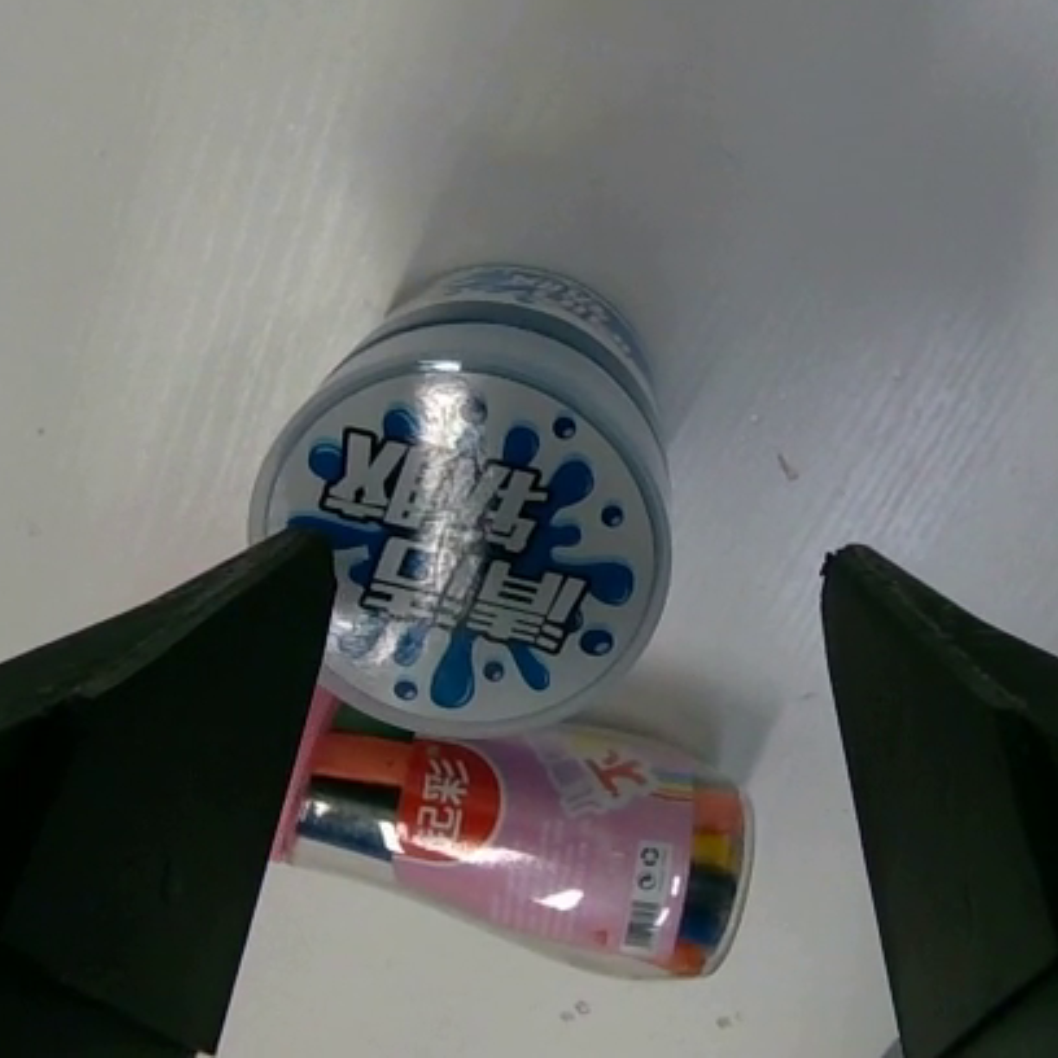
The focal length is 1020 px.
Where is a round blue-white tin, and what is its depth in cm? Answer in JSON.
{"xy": [475, 468], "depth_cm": 14.6}
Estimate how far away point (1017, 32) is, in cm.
19.1
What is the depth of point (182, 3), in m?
0.190
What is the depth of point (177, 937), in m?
0.100
